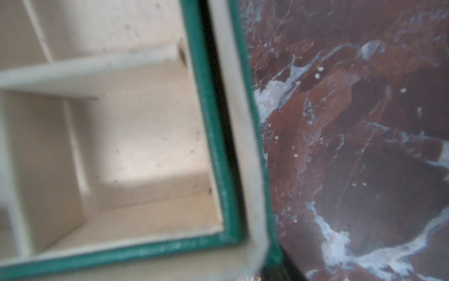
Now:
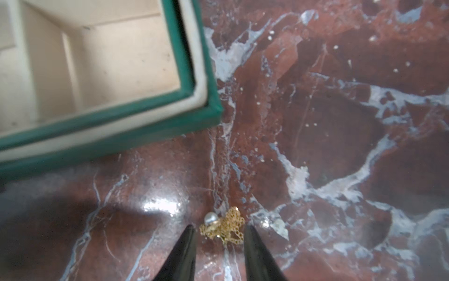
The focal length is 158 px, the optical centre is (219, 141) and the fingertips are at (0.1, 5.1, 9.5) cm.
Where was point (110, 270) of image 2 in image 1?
out of view
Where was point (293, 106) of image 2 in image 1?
[339, 161]
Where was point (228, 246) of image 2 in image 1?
out of view
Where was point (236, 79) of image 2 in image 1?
[271, 125]
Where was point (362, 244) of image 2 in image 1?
out of view
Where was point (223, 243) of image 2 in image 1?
out of view
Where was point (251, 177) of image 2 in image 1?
[280, 238]
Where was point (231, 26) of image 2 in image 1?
[269, 59]
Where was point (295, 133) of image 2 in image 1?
[338, 193]
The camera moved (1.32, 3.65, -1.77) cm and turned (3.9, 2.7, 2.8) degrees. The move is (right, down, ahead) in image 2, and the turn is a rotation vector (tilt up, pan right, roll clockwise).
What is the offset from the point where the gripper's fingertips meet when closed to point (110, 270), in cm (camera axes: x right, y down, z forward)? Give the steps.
Match in image 1: out of view, so can't triangulate
Estimated depth ≈ 11.4 cm
Right of the camera ≈ -7.9 cm
Down from the camera ≈ 8.7 cm
From the fingertips = (right, down, depth) − fingertips = (-7.9, 8.7, 11.4) − (0.1, 5.1, 9.5) = (-8.0, 3.6, 1.9) cm
Between the fingers? no
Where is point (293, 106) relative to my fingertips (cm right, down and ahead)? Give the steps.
Match in image 1: (339, 161)
Lens distortion: small
Without the rotation = (339, 161) rotated by (-3.9, -2.7, -2.8) degrees = (330, 166)
Shift in y = 166 − 106 = 60 px
Pixels from centre = 166 − 141 = 25 px
Depth = (focal length × move down − pixels from centre × move ahead) / shift = (158 × 3.65 − 25 × (-1.77)) / 60 = (576.7 − (-44.25)) / 60 = 620.95 / 60 = 10.3 cm
Right of the camera = (x − centre x) × depth / focal length = (293 − 219) × 10.3 / 158 = 4.8 cm
Down from the camera = (y − centre y) × depth / focal length = (106 − 141) × 10.3 / 158 = -2.3 cm
From the fingertips = (right, down, depth) − fingertips = (4.8, -2.3, 10.3) − (0.1, 5.1, 9.5) = (4.7, -7.4, 0.8) cm
Between the fingers? no
